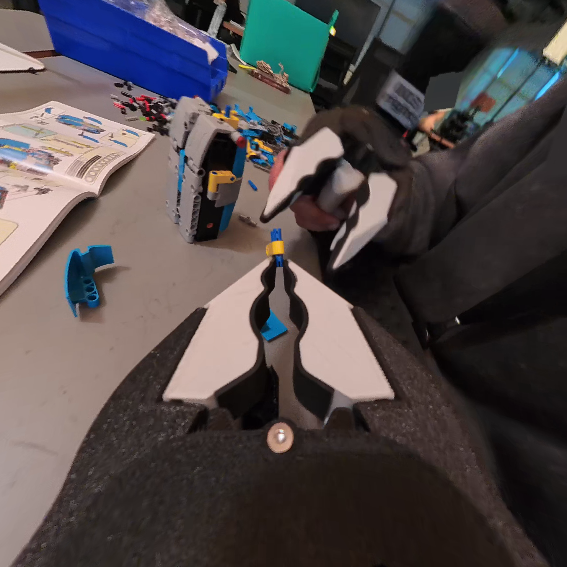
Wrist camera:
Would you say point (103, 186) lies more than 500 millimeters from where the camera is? No.
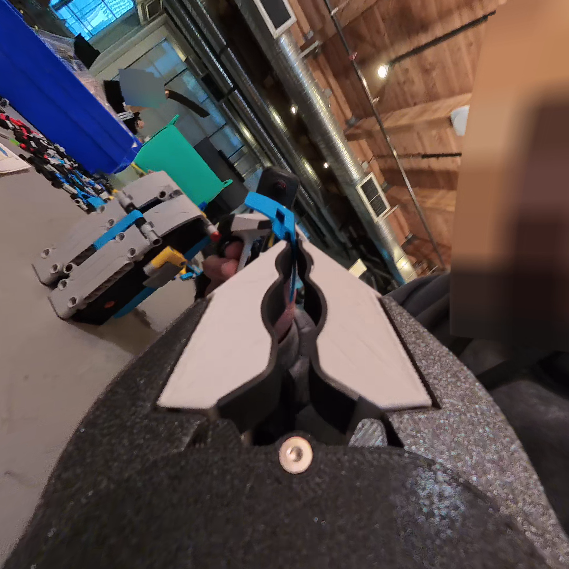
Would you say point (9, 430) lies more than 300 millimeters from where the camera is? No.
